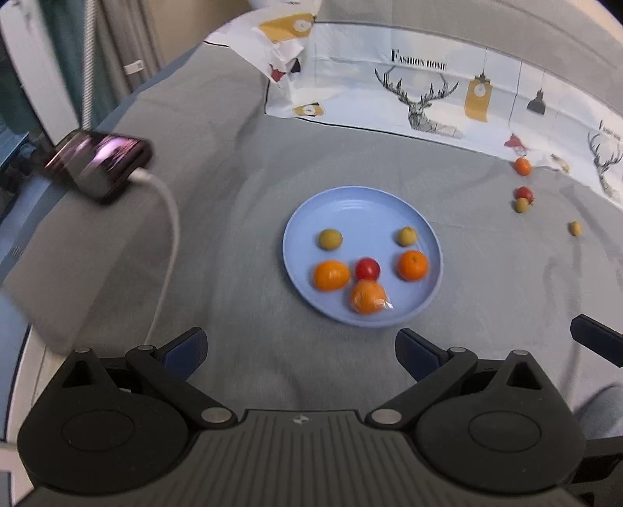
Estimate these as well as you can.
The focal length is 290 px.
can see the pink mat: 0
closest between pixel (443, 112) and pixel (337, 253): pixel (337, 253)
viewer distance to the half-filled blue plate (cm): 34
